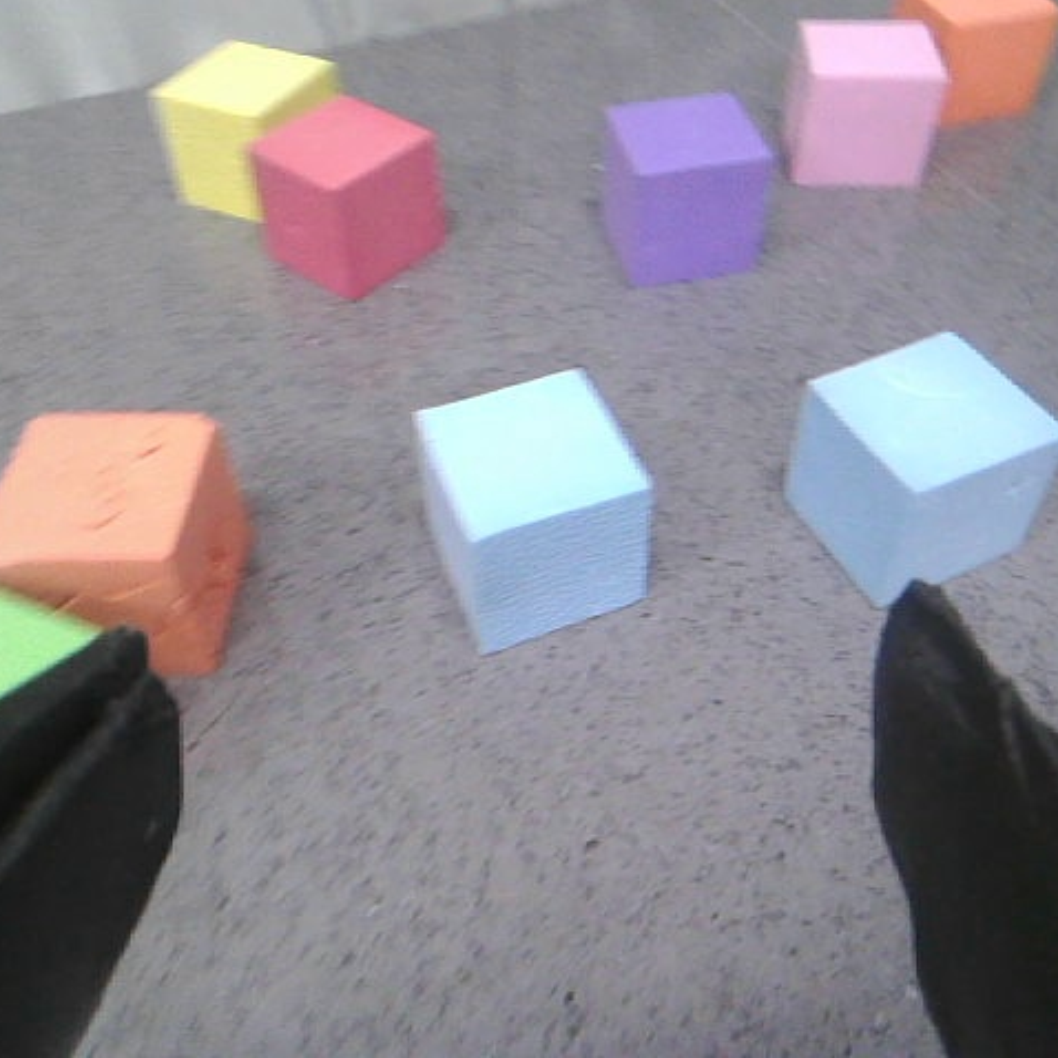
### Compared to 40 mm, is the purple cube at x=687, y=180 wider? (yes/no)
Yes.

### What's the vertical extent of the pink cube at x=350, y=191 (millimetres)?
60 mm.

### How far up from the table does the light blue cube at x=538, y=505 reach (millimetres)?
59 mm.

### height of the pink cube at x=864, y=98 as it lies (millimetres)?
58 mm.

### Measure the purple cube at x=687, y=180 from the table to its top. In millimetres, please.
60 mm.

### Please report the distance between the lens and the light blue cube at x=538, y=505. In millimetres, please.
330 mm.

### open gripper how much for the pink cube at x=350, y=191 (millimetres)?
80 mm.

